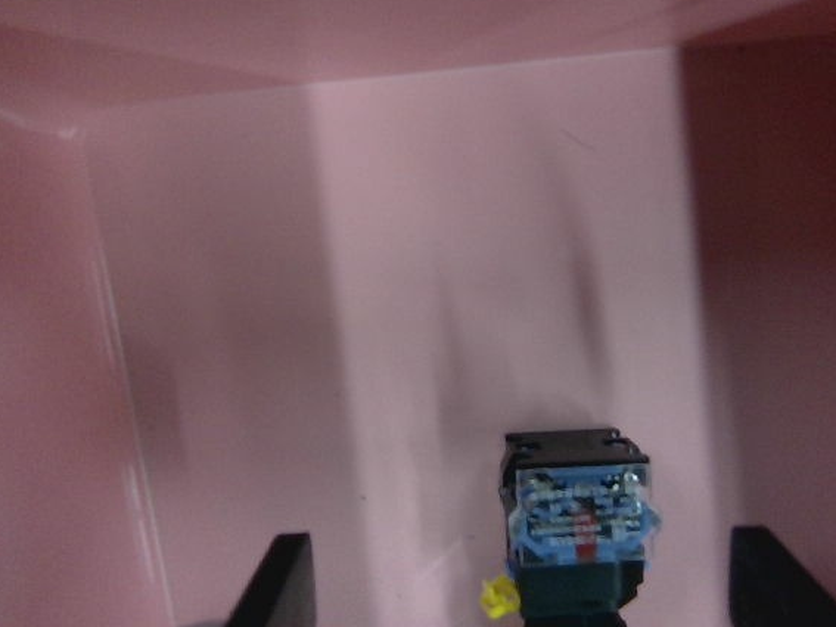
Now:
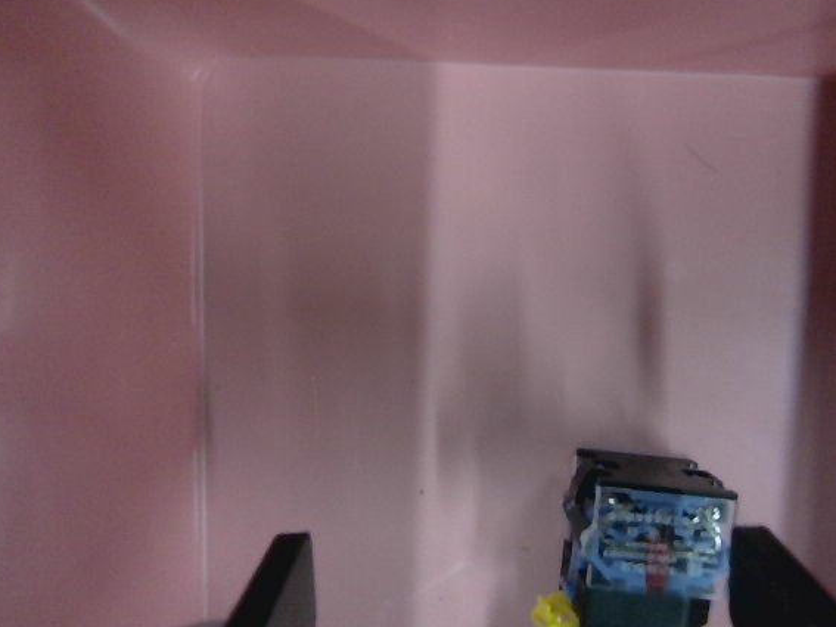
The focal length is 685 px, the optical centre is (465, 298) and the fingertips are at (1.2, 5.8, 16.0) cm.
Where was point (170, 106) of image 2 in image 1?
[51, 166]
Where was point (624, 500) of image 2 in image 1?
[545, 479]
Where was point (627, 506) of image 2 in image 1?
[548, 485]
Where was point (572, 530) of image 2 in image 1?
[506, 514]
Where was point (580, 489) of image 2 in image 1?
[505, 474]
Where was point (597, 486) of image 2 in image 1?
[517, 469]
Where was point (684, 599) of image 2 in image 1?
[615, 563]
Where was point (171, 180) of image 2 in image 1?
[65, 235]
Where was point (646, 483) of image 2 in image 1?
[563, 459]
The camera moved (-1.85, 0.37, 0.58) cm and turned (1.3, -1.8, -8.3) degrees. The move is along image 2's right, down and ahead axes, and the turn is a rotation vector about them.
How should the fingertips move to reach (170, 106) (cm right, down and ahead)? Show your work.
Match in image 1: (51, 166)
Lens distortion: small
With the camera's turn undone = (51, 166) rotated by (-1.3, 1.8, 8.3) degrees = (103, 129)
Disparity in x = 103 - 170 = -67 px
Pixels from centre = 103 - 465 = -362 px
Depth = (focal length * move right - pixels from centre * move ahead) / disparity = (685 * (-1.85) - (-362) * 0.58) / (-67) = (-1267.25 - (-209.96)) / (-67) = -1057.29 / (-67) = 15.8 cm
Right of the camera = (x - centre x) * depth / focal length = (170 - 465) * 15.8 / 685 = -6.8 cm
Down from the camera = (y - centre y) * depth / focal length = (106 - 298) * 15.8 / 685 = -4.4 cm
From the fingertips = (right, down, depth) - fingertips = (-6.8, -4.4, 15.8) - (1.2, 5.8, 16.0) = (-8.0, -10.2, -0.2) cm
If I closed now, would that point be between the fingertips? no
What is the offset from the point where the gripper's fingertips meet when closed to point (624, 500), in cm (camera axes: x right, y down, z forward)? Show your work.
Match in image 1: (545, 479)
Lens distortion: small
With the camera's turn undone = (545, 479) rotated by (-1.3, 1.8, 8.3) degrees = (539, 508)
Disparity in x = 539 - 624 = -85 px
Pixels from centre = 539 - 465 = 74 px
Depth = (focal length * move right - pixels from centre * move ahead) / disparity = (685 * (-1.85) - 74 * 0.58) / (-85) = (-1267.25 - 42.92) / (-85) = -1310.17 / (-85) = 15.4 cm
Right of the camera = (x - centre x) * depth / focal length = (624 - 465) * 15.4 / 685 = 3.6 cm
Down from the camera = (y - centre y) * depth / focal length = (500 - 298) * 15.4 / 685 = 4.5 cm
From the fingertips = (right, down, depth) - fingertips = (3.6, 4.5, 15.4) - (1.2, 5.8, 16.0) = (2.4, -1.3, -0.6) cm
If I closed now, would that point be between the fingertips? maybe
